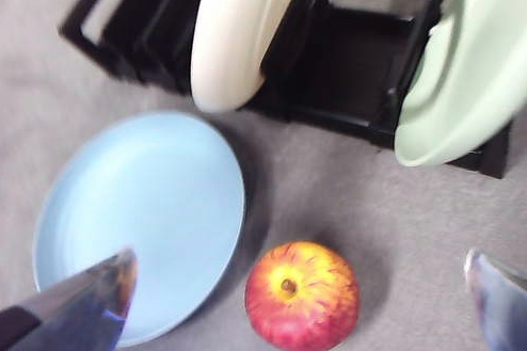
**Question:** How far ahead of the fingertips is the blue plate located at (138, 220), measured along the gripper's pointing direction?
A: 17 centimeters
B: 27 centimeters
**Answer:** B

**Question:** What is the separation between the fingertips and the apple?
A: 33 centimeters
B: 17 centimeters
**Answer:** B

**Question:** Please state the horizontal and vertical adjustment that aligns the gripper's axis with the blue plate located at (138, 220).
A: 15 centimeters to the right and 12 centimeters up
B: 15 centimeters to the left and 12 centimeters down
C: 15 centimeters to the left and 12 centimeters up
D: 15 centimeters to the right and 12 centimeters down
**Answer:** B

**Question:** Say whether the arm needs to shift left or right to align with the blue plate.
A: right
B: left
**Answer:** B

